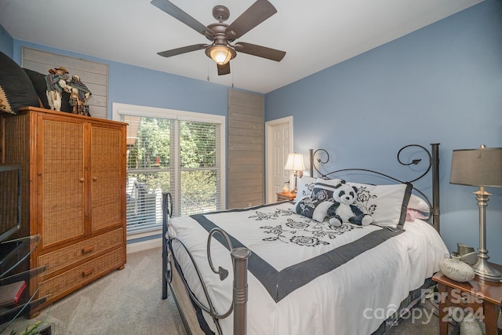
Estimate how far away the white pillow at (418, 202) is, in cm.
200.2
